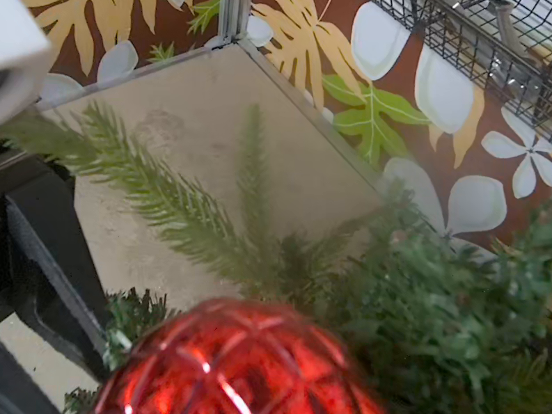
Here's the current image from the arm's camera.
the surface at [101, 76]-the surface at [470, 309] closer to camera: surface at [470, 309]
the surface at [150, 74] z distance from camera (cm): 69.1
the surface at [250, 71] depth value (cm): 73.3
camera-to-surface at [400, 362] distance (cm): 10.9
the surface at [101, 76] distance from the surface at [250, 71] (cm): 24.0
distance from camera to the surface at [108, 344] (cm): 14.3
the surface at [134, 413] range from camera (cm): 6.9
